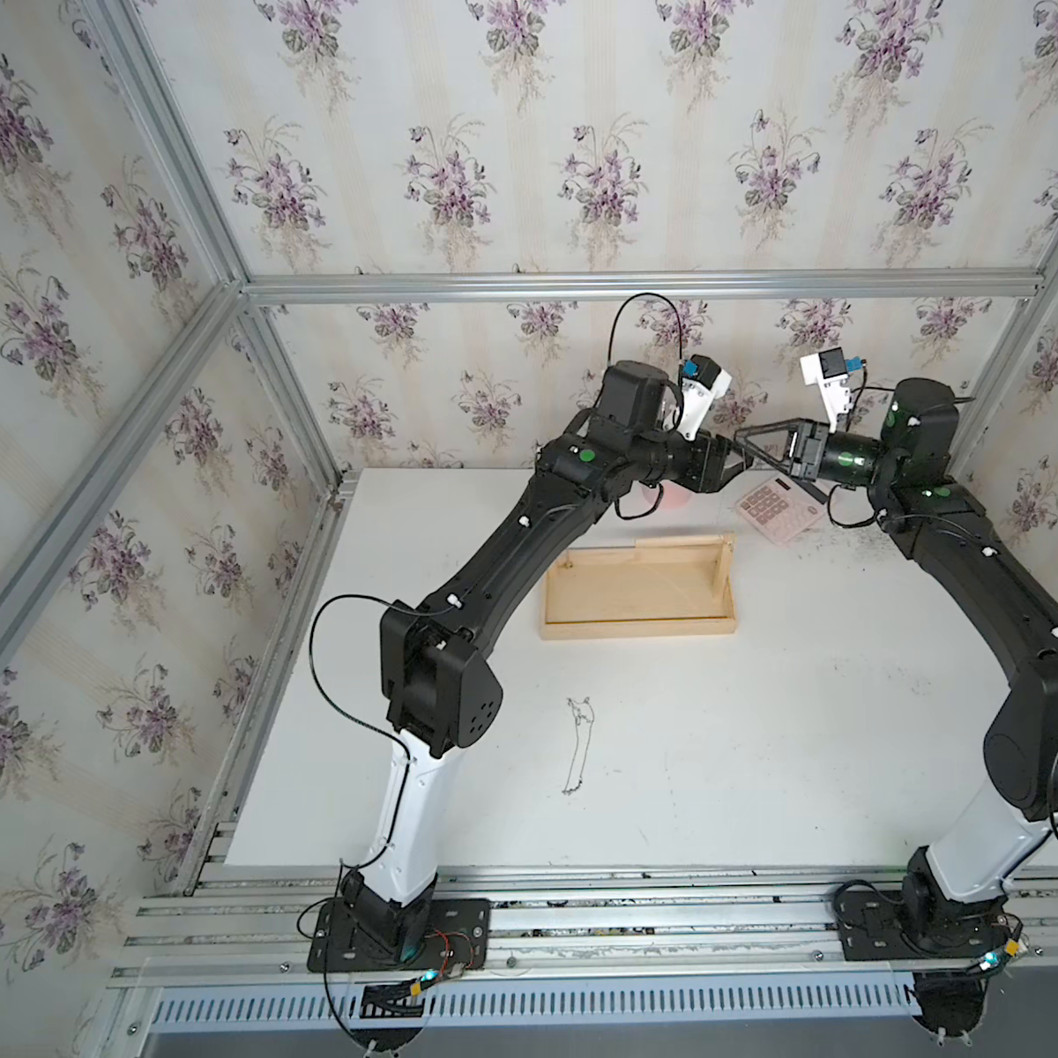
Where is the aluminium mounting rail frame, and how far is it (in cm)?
(205, 944), 75.1 cm
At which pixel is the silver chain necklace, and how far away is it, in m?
(584, 715), 0.922 m
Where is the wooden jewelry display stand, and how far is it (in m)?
(684, 586), 1.067 m
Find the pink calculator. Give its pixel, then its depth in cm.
(778, 508), 115.9 cm
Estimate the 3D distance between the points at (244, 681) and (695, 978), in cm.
76.6
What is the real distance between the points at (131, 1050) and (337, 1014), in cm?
21.5
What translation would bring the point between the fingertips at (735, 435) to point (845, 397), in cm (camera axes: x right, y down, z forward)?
11.4, -3.6, -4.1
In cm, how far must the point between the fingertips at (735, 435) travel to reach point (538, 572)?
31.2
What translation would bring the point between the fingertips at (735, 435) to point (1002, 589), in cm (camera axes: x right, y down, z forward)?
18.6, 16.2, -21.5
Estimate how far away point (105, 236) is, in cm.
73.2
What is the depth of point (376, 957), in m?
0.677
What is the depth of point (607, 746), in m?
0.896
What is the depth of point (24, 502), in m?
0.635
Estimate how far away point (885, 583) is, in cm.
110.7
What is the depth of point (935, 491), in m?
0.645
